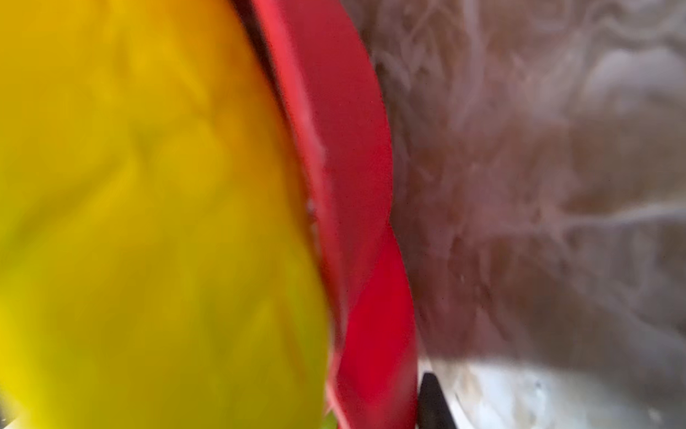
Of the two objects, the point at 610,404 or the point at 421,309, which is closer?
the point at 610,404

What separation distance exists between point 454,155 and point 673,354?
0.06 metres

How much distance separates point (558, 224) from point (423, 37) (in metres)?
0.05

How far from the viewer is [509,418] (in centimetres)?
10.5

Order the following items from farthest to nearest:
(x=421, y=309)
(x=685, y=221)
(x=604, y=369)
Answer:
(x=421, y=309) → (x=604, y=369) → (x=685, y=221)

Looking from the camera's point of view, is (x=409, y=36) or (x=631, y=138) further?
(x=409, y=36)

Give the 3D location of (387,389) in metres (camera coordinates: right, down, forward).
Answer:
(0.010, 0.033, 0.079)

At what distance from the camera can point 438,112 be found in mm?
85

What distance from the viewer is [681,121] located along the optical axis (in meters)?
0.05

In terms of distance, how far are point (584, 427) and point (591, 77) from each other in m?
0.08

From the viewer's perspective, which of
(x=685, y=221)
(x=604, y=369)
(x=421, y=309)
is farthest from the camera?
(x=421, y=309)

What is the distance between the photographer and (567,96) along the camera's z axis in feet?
0.20

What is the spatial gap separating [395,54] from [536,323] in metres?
0.07

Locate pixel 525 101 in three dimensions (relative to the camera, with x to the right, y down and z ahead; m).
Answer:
(0.036, -0.021, 0.066)

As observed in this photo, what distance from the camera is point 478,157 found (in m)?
0.08

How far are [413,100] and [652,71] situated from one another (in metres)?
0.05

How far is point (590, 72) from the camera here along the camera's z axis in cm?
5.5

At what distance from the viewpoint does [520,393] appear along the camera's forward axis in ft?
0.32

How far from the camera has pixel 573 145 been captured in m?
0.06

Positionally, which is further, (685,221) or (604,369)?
(604,369)

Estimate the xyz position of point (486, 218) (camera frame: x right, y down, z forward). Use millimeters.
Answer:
(35, 1, 85)

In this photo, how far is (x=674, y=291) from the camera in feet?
0.19

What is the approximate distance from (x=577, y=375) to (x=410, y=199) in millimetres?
57
